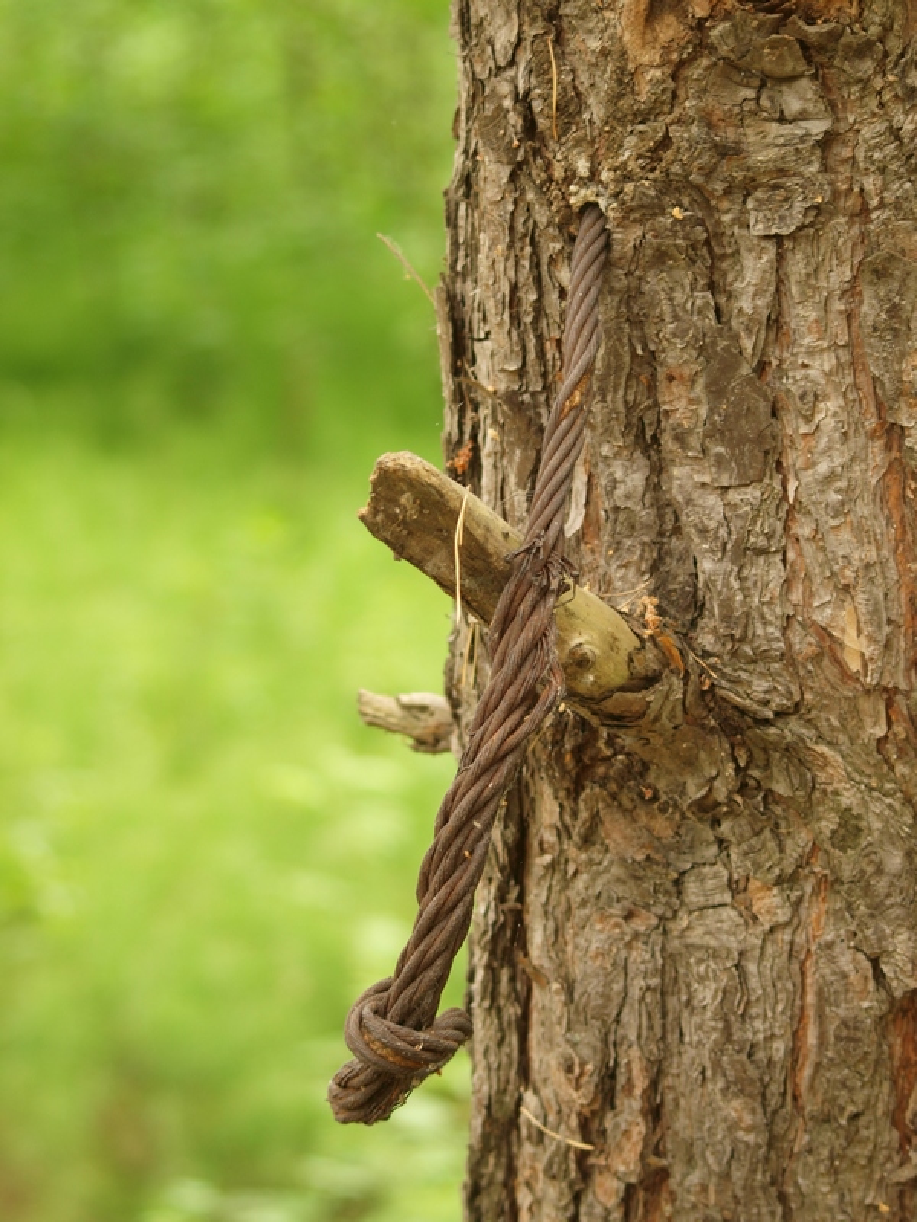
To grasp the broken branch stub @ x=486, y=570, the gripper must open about 32 mm.
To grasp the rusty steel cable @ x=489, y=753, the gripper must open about 20 mm.
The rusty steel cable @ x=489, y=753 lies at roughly 650 mm from the camera.
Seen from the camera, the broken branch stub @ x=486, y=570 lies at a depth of 674 mm.
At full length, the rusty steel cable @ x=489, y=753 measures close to 336 mm.
